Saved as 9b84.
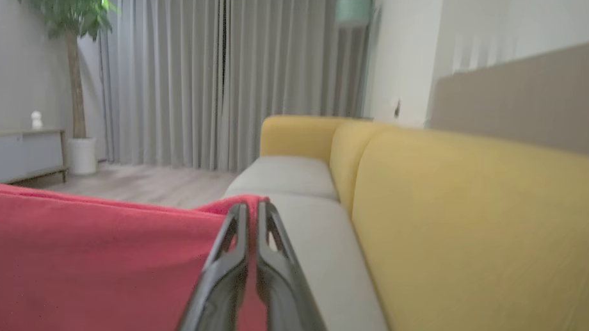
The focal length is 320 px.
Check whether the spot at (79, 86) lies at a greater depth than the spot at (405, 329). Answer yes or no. yes
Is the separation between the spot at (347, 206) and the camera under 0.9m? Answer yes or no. no
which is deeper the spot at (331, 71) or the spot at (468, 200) spot at (331, 71)
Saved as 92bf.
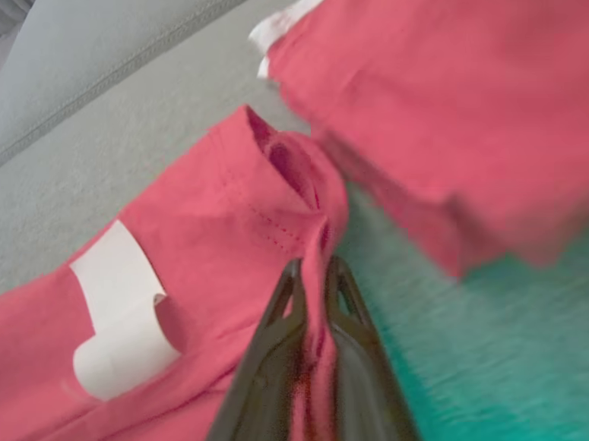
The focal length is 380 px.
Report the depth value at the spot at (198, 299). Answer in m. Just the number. 0.11
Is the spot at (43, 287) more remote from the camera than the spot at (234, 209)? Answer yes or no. yes
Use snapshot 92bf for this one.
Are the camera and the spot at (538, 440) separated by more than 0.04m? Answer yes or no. yes
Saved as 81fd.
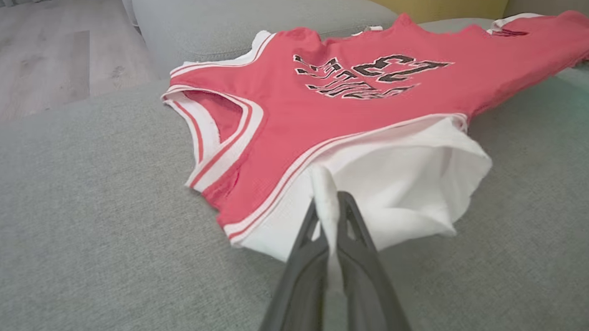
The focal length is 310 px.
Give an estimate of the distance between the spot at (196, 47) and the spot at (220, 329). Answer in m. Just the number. 0.57
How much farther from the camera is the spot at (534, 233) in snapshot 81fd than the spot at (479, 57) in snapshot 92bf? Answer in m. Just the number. 0.10
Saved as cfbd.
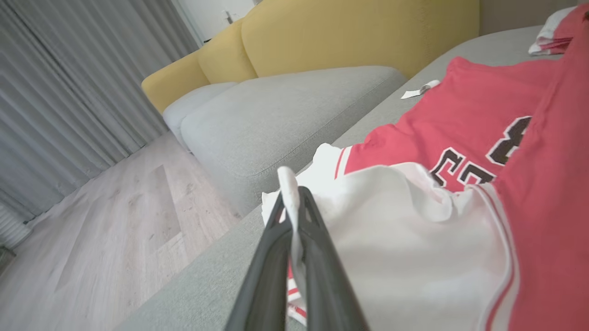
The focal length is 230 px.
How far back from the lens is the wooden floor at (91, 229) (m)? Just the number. 1.49
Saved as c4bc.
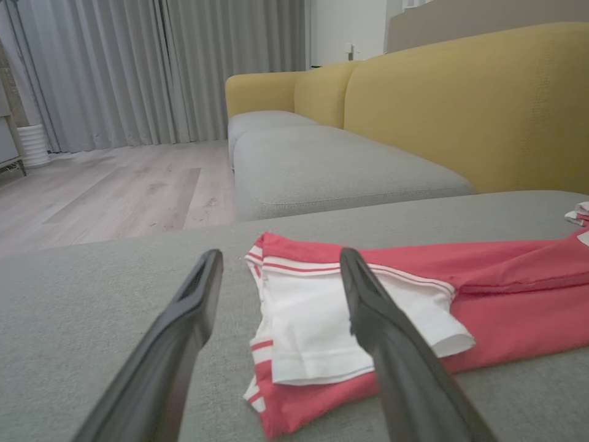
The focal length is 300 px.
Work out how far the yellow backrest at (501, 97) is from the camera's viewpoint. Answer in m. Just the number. 0.70
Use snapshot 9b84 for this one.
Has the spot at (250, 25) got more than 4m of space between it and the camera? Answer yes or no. no
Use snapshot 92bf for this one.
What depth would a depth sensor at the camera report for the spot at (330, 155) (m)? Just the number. 0.13
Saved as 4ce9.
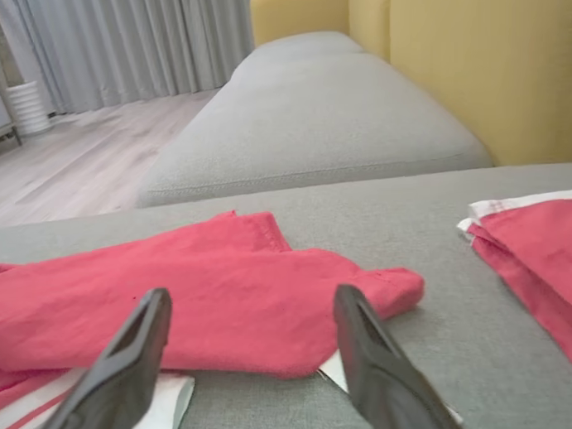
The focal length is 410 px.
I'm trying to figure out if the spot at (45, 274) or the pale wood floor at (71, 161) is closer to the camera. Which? spot at (45, 274)
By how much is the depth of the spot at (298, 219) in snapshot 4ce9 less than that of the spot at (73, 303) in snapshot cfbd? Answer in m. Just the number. 0.58
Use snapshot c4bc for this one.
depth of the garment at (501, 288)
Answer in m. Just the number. 0.25
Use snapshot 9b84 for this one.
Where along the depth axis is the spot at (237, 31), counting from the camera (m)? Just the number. 3.34
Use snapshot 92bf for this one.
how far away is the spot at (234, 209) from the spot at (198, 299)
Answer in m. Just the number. 0.03
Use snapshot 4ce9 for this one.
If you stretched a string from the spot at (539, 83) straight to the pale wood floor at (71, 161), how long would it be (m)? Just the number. 2.24
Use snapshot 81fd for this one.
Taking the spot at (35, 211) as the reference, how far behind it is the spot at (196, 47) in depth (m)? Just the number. 0.38
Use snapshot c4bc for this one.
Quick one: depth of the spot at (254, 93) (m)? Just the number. 2.64
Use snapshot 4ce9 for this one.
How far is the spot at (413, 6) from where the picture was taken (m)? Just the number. 1.15
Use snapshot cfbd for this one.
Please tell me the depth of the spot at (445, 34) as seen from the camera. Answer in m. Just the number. 0.57
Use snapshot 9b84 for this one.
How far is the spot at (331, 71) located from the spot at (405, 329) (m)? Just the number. 3.06
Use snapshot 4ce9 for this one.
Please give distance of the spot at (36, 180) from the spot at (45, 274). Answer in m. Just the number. 2.06
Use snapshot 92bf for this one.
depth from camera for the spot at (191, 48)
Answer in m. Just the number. 0.27
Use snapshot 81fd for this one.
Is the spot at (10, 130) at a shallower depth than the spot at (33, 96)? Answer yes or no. yes
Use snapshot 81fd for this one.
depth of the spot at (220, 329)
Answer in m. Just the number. 0.15
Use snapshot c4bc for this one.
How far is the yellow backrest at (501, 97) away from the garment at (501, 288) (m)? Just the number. 0.64
